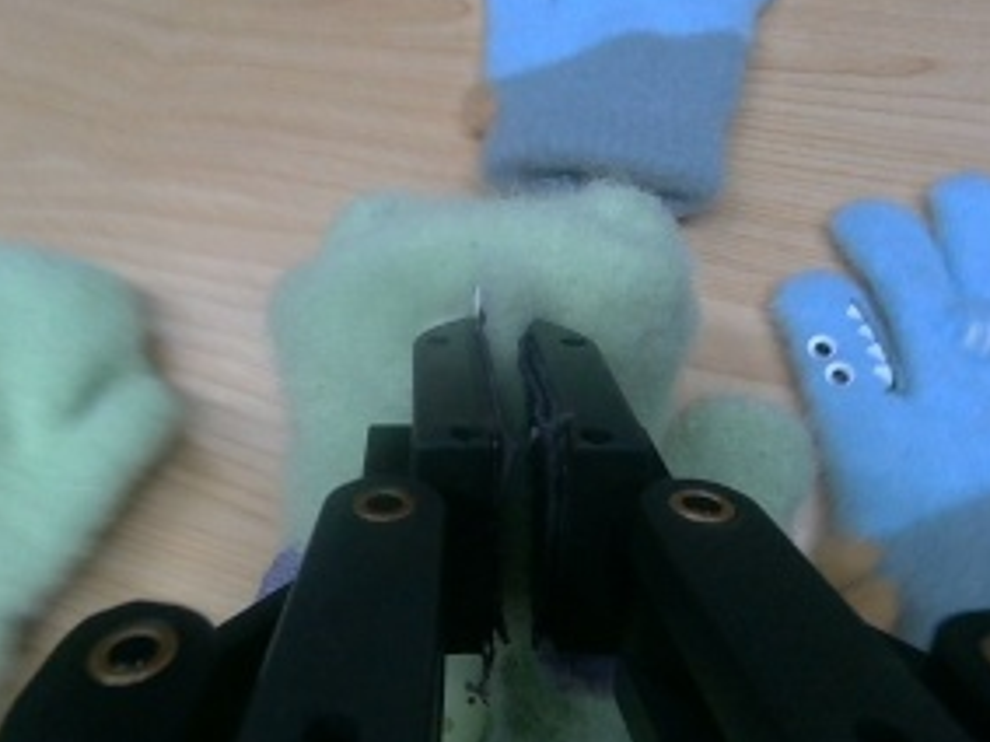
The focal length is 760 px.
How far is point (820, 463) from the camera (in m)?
0.148
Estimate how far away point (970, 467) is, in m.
0.140
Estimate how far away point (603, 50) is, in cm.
20.6
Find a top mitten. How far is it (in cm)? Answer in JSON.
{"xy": [620, 22], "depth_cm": 21.3}
